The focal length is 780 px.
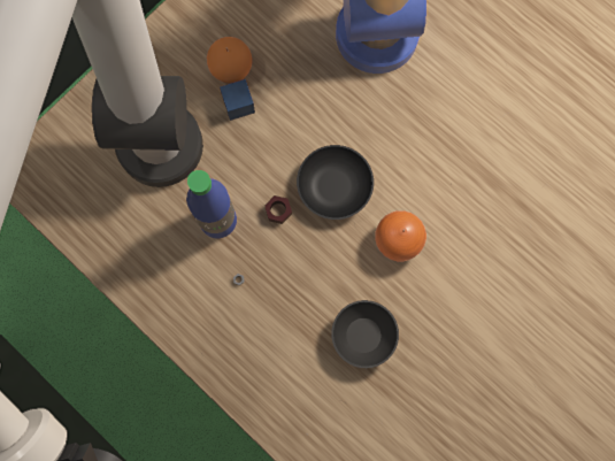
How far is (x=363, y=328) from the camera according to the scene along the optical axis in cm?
119.7

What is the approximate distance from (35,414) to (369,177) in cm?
63.1

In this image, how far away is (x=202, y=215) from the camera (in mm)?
1087

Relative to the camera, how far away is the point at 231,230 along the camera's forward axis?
1221 millimetres

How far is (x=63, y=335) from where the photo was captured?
1.865m

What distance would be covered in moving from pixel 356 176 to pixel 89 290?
0.917m

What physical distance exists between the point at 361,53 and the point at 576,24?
1.227ft

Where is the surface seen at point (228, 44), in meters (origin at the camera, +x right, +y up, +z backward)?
(-0.125, 0.294, -1.227)

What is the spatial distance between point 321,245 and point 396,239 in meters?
0.131

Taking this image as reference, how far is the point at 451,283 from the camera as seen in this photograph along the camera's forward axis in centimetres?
121.7

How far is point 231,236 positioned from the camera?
123.1 centimetres

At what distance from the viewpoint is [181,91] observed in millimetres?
1104

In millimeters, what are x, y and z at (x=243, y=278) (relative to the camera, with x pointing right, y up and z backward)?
(-100, -75, -1208)

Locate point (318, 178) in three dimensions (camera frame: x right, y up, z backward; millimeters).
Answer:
(18, 83, -1247)

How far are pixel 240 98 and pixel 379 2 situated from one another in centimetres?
26.5

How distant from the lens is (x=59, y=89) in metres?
1.965

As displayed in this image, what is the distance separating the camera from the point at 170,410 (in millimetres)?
1829

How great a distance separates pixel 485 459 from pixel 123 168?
716 mm
